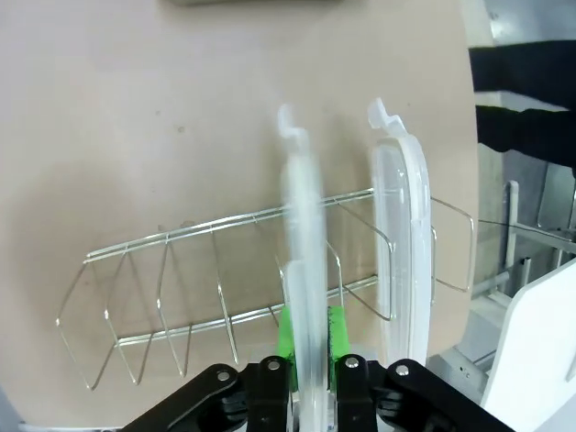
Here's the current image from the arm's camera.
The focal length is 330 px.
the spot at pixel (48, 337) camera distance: 25.4cm.
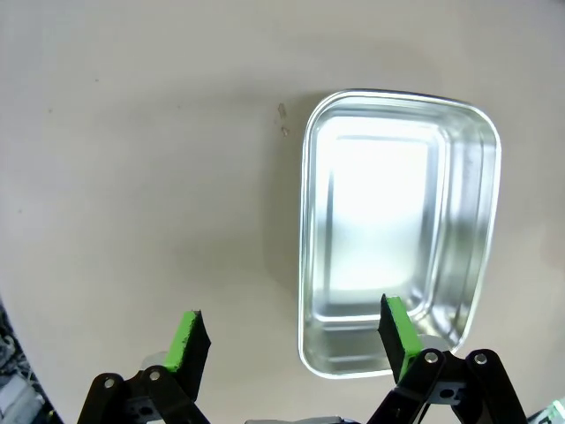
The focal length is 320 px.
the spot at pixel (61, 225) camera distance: 22.7cm.
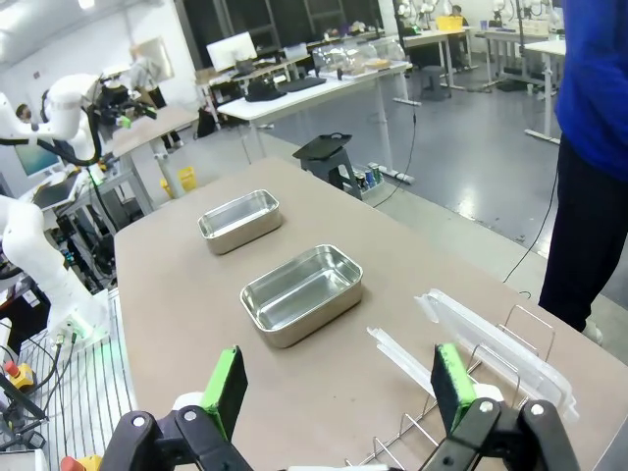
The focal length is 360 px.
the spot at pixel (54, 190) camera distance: 193.8cm.
